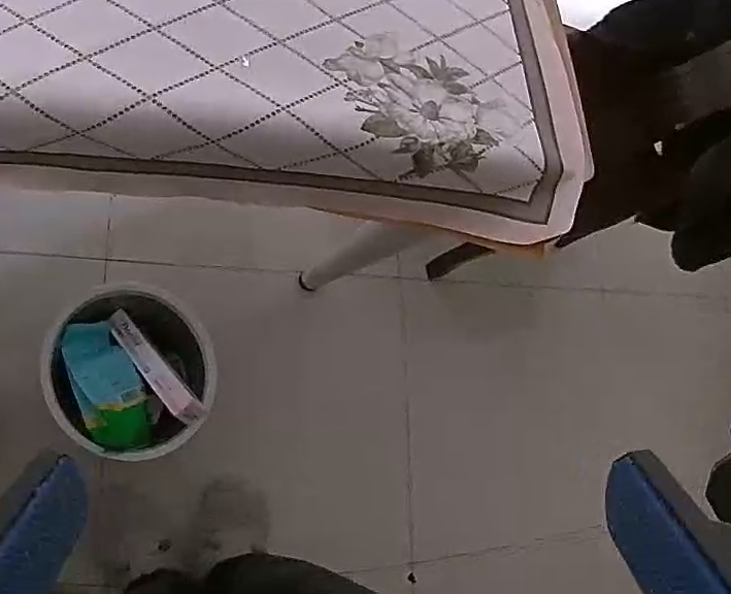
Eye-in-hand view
Between pixel (47, 385) and pixel (640, 191), the greater distance from the camera belongs to pixel (640, 191).
Of pixel (287, 239) and pixel (459, 84), the camera is closer to pixel (459, 84).
Measured in 3D, the distance from pixel (640, 191) to pixel (287, 239) is 72.1 centimeters.
